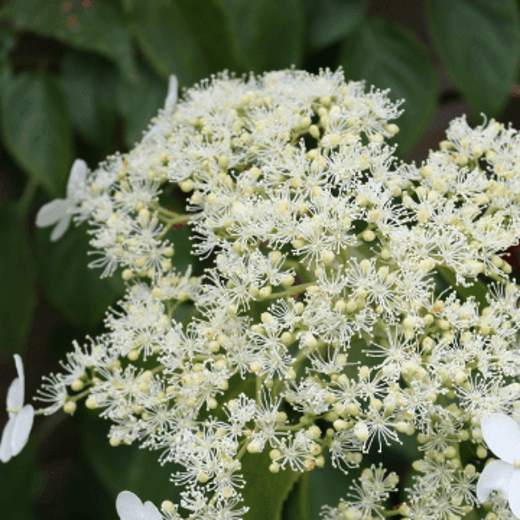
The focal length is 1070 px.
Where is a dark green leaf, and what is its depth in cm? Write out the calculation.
Location: (393, 72)
Endpoints: (363, 20), (425, 129)
Span in the image = √((425 - 363)² + (129 - 20)²) = 125 px
Real span ≈ 5.0 cm
Depth = focal length · real span / span in the image = 1070 · 5.0 / 125 = 42.8 cm
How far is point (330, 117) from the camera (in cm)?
31.9
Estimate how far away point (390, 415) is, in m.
0.285
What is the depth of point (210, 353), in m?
0.300
